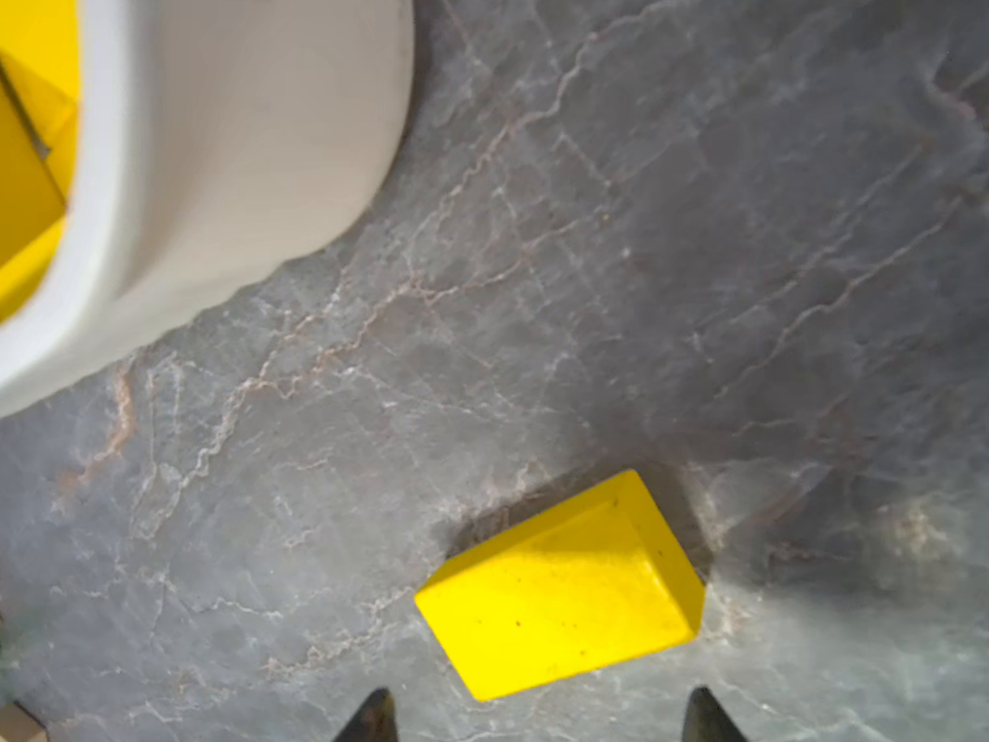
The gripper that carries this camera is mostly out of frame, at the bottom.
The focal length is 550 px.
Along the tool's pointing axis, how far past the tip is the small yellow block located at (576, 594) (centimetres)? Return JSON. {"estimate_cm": 2.2}
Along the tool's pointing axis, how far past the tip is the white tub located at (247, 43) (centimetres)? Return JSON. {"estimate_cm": 1.5}
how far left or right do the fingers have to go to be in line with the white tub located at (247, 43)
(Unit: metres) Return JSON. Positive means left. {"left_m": 0.036}
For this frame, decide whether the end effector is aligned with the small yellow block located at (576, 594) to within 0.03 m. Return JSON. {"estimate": true}
